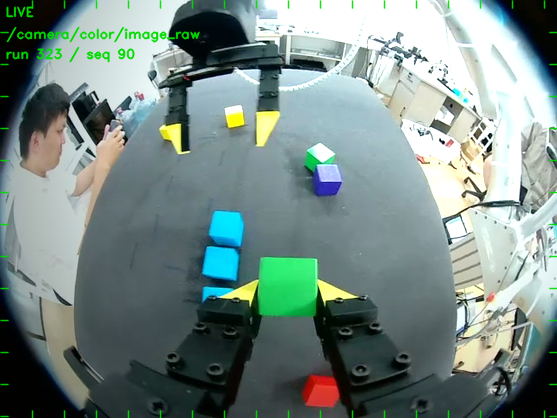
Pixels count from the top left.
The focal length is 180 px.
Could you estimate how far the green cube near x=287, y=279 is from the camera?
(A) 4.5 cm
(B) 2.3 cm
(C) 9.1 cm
C
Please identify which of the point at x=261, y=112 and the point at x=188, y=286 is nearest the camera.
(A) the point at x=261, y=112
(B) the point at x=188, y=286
A
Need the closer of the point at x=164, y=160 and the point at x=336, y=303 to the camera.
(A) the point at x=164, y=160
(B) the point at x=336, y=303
B
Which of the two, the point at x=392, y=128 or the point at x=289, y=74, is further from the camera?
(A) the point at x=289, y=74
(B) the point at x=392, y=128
A
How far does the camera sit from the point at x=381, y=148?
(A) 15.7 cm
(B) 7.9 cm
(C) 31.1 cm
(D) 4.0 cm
C
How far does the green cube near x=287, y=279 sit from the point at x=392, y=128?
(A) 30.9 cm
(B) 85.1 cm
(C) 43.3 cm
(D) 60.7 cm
C
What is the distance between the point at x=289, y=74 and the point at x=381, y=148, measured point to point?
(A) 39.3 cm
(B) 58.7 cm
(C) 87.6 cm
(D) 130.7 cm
A
